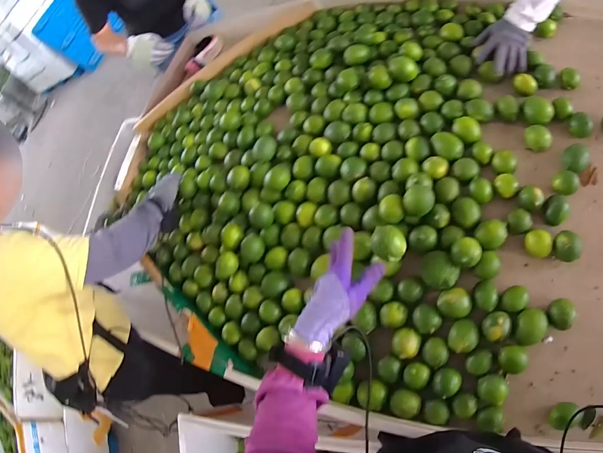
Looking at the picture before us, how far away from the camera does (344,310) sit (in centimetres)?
43.1

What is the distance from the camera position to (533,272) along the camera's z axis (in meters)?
0.544

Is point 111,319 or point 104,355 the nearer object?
point 104,355

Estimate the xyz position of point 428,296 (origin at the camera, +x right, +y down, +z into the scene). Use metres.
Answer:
(0.220, 0.122, 0.604)

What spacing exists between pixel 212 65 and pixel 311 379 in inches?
40.50

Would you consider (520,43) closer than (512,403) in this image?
No

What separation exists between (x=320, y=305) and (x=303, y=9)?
0.940 meters

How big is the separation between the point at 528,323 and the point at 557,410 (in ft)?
0.535

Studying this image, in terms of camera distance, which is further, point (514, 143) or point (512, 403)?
point (514, 143)

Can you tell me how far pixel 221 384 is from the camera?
4.412 ft

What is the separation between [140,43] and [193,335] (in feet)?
2.892

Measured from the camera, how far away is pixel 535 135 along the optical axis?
57.4 centimetres

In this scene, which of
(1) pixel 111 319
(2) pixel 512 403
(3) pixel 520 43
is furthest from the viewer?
(1) pixel 111 319

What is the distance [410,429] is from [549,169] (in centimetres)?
54.3

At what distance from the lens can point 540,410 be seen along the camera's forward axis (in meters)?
0.459

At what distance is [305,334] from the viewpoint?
41.8 cm

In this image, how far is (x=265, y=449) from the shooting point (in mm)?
362

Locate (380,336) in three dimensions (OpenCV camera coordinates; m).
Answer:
(0.142, 0.204, 0.644)

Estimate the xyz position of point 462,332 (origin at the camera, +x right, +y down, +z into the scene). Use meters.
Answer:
(0.257, 0.174, 0.535)

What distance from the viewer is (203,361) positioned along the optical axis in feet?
2.338

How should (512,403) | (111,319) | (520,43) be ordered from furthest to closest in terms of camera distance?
(111,319) → (520,43) → (512,403)

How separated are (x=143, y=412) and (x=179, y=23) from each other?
184.2 cm

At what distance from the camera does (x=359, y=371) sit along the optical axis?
0.604m
